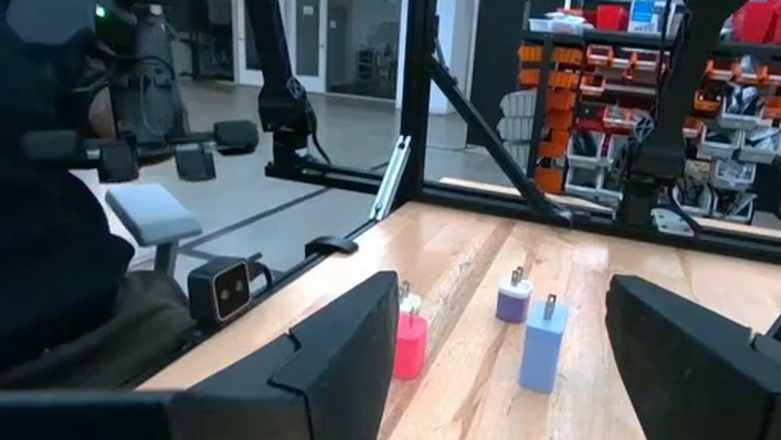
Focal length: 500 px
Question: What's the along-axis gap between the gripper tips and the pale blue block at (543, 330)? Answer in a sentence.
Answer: For the fingertips to be even with the pale blue block at (543, 330), the arm must advance 8.7 in.

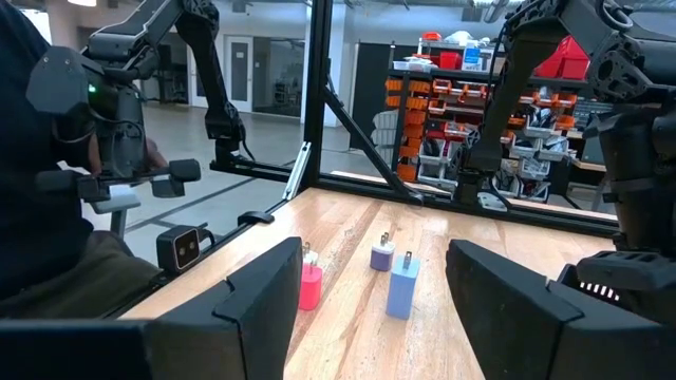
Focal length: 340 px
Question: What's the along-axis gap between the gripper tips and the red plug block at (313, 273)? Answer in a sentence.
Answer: For the fingertips to be even with the red plug block at (313, 273), the arm must advance 9.3 in.

